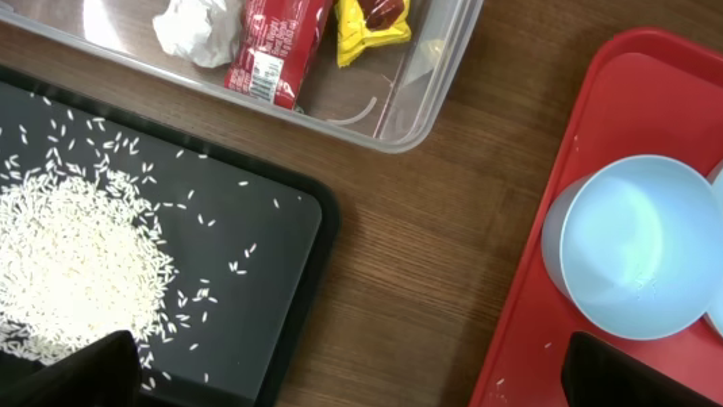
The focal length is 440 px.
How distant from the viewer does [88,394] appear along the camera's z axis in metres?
0.077

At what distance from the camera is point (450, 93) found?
0.312 m

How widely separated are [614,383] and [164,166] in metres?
0.277

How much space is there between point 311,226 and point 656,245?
254mm

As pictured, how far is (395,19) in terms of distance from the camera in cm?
26.9

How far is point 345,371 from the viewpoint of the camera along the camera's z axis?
309 millimetres

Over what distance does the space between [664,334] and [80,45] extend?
1.201ft

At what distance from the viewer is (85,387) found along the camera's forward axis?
76 mm

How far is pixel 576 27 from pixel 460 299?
0.217 metres

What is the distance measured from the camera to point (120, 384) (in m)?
0.087

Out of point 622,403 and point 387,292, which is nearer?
point 622,403

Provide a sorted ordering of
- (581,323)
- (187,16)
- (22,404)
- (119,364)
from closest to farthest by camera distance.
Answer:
1. (22,404)
2. (119,364)
3. (187,16)
4. (581,323)

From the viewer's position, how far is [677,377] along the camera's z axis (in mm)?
340

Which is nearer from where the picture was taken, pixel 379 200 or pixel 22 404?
pixel 22 404

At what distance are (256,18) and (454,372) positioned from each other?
273 millimetres

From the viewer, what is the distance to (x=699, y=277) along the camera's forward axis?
298 millimetres

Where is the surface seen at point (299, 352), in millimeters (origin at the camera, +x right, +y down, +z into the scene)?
(-43, 103, 305)

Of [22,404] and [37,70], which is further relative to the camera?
[37,70]

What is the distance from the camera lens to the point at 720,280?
28.7 centimetres

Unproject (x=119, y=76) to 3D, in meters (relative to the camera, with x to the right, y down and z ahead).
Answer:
(-0.159, -0.084, 0.284)

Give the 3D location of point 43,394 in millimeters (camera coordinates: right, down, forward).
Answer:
(-49, 29, 67)

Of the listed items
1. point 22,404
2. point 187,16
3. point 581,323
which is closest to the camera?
point 22,404

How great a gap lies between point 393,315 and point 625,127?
0.221 metres
